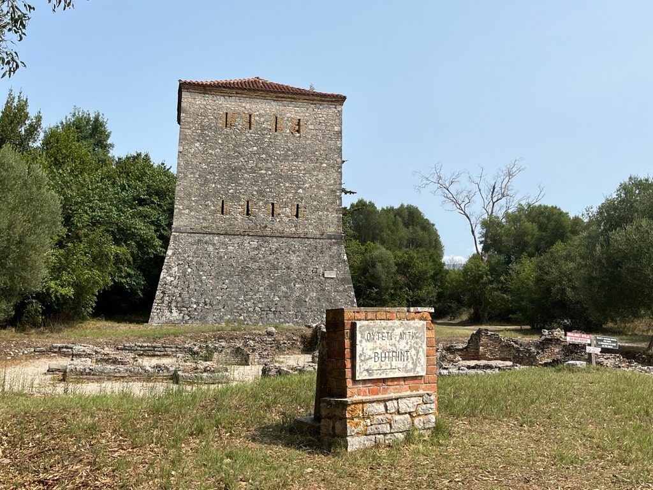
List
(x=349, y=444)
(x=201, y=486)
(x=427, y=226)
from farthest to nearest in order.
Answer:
1. (x=427, y=226)
2. (x=349, y=444)
3. (x=201, y=486)

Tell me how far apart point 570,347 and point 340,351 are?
13118 millimetres

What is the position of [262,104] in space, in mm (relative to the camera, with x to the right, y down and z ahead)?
(-2915, -6395, 24703)

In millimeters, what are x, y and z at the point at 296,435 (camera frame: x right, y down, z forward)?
(-317, 2036, 5809)

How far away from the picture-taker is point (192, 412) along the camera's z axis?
20.1 ft

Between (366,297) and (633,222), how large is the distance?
21646mm

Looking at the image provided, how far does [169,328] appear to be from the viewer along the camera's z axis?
1970 centimetres

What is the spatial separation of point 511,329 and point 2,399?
2910 cm

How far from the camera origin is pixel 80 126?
37688mm

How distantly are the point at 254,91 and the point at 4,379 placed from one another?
1867 centimetres

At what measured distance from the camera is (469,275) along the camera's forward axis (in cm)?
4203

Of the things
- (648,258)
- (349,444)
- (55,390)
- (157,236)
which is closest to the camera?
(349,444)

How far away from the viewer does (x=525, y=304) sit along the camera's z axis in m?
32.8

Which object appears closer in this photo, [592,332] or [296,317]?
[296,317]

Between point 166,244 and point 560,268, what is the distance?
22.0 m

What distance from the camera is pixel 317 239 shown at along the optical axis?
24.0m

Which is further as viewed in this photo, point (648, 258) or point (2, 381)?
point (648, 258)

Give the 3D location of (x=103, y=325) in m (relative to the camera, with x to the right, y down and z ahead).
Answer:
(-9.13, 3.28, 22.25)

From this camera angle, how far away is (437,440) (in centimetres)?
579

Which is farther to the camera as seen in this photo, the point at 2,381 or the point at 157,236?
the point at 157,236

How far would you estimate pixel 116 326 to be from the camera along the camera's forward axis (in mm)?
22000

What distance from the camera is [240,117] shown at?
2444 centimetres

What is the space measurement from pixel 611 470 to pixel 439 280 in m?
39.9
